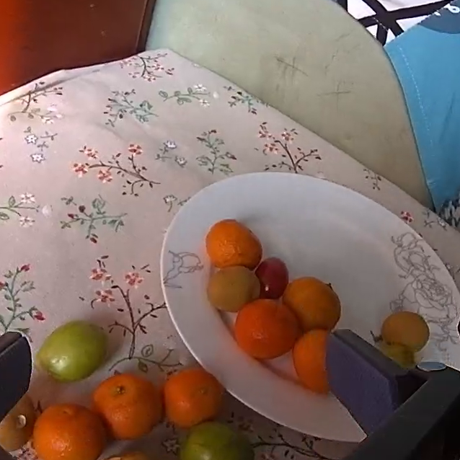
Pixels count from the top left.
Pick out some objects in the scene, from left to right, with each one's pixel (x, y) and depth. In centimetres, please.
green fruit: [75, 350]; 24.0 cm
green fruit: [228, 289]; 28.4 cm
red grape: [272, 274]; 30.2 cm
green fruit: [401, 355]; 26.7 cm

